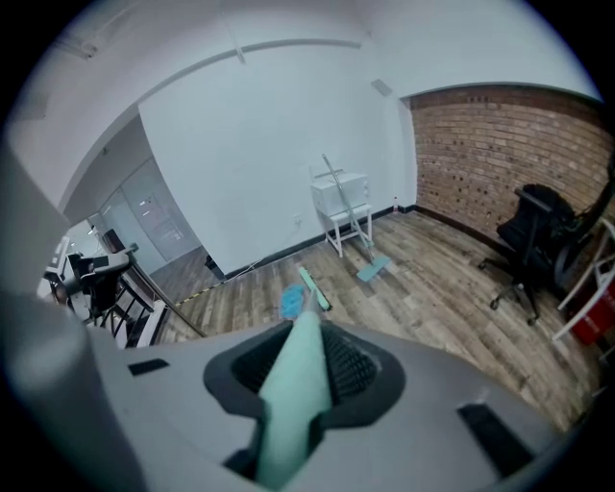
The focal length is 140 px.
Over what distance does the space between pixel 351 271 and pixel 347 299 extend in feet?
0.94

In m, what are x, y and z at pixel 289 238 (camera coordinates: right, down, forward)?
(-0.216, -0.102, 1.615)

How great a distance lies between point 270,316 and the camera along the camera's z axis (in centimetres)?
107.7

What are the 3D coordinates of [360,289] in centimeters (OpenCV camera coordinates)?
(40.1, 32.4, 106.3)

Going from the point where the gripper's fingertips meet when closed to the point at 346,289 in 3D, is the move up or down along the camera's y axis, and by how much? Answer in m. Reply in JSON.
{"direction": "down", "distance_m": 0.278}

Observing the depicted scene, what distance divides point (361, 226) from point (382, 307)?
1116 mm

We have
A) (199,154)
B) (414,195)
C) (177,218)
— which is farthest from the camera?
(177,218)

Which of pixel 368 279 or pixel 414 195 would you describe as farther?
pixel 414 195

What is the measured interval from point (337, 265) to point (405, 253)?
66.2cm

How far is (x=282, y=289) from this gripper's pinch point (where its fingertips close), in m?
1.25

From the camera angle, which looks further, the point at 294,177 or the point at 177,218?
the point at 177,218

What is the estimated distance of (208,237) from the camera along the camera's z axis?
1325mm

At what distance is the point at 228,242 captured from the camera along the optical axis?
1.42 m

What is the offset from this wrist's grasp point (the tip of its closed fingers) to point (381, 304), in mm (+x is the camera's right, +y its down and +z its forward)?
(515, 340, 806)

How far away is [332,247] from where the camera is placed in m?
1.59

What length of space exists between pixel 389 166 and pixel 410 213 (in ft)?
2.27

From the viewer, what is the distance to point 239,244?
147.0cm

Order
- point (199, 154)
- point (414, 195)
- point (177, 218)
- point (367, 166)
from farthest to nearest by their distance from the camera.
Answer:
point (177, 218) > point (414, 195) > point (367, 166) > point (199, 154)

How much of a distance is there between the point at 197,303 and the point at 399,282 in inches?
82.70

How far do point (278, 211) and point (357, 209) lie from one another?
30.45 inches

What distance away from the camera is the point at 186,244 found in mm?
2894

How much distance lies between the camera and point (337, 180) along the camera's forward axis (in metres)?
1.07

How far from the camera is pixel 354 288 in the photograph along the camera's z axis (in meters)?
1.09

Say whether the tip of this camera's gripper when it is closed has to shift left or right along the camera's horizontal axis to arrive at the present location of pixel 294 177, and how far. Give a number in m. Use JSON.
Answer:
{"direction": "left", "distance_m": 0.132}

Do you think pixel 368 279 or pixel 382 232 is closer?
pixel 368 279

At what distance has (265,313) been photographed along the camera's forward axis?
110.9 cm

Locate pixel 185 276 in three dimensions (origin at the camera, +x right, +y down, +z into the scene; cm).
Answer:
(-212.3, 49.1, 204.0)
